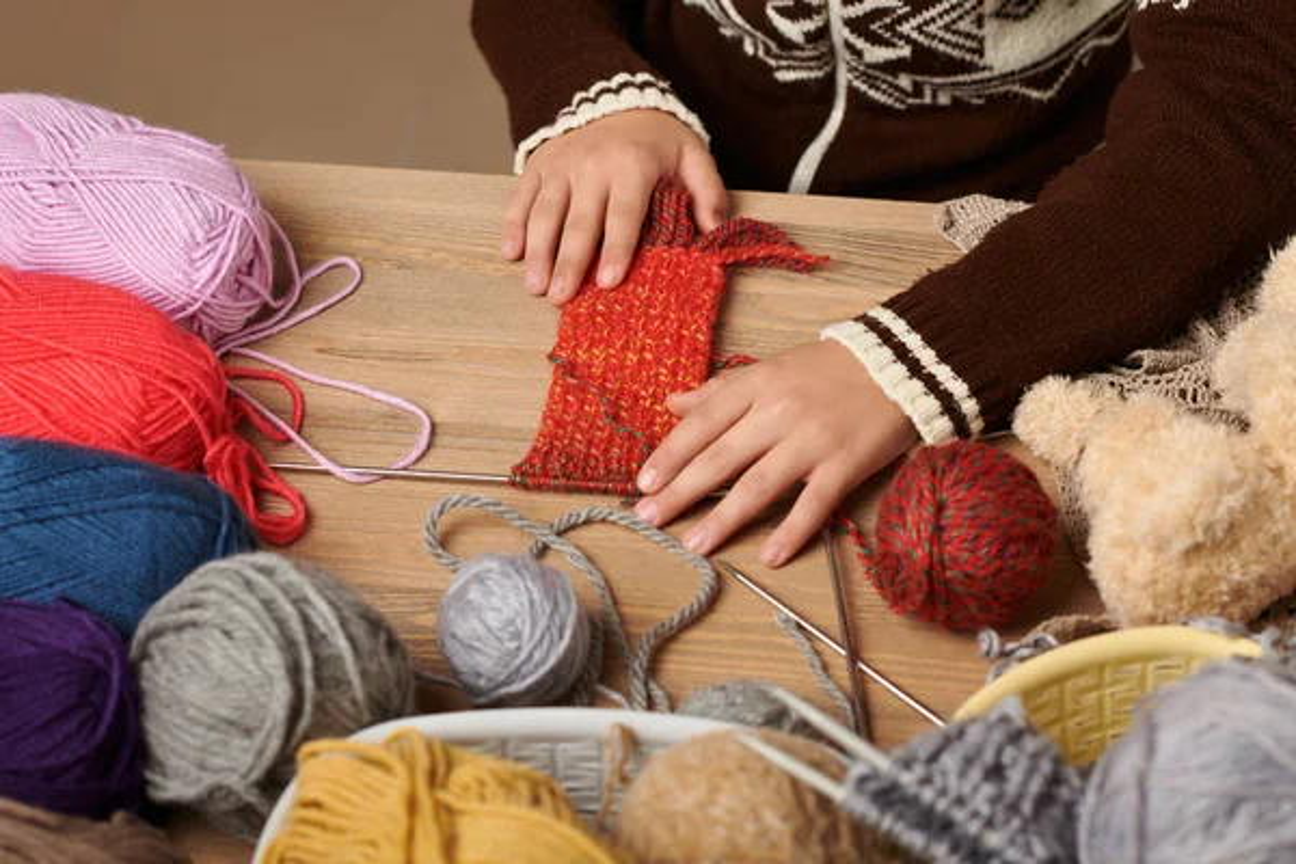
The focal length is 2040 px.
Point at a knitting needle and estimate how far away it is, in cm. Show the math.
Position in the image: (426, 476)
Edge pixels: (271, 463), (724, 493)
Size in pixels = sqrt((724 - 271)^2 + (493 - 463)^2) = 454 px
Actual size: about 22.1 cm
Distance from the camera = focal length * actual size / size in pixels = 2040 * 22.1 / 454 = 99.3 cm
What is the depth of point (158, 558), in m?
0.86
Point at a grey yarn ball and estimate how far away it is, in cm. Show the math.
Position in the image: (258, 681)
Edge pixels: (145, 770), (361, 601)
Size in pixels = sqrt((361 - 145)^2 + (770 - 601)^2) = 274 px
Actual size: about 11.0 cm
Distance from the camera = focal length * actual size / size in pixels = 2040 * 11.0 / 274 = 81.9 cm
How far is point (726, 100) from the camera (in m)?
1.31
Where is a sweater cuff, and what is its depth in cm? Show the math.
Position in the image: (608, 106)
Edge pixels: (519, 145), (672, 93)
Size in pixels = sqrt((672 - 519)^2 + (145 - 93)^2) = 162 px
Actual size: about 9.5 cm
Distance from the camera = focal length * actual size / size in pixels = 2040 * 9.5 / 162 = 119.6 cm
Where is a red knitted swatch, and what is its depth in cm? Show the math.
Position in the image: (640, 346)
Edge pixels: (545, 487), (733, 219)
Size in pixels = sqrt((733 - 545)^2 + (487 - 219)^2) = 327 px
Actual size: about 17.0 cm
Distance from the camera = focal length * actual size / size in pixels = 2040 * 17.0 / 327 = 106.1 cm
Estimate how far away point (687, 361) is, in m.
1.06
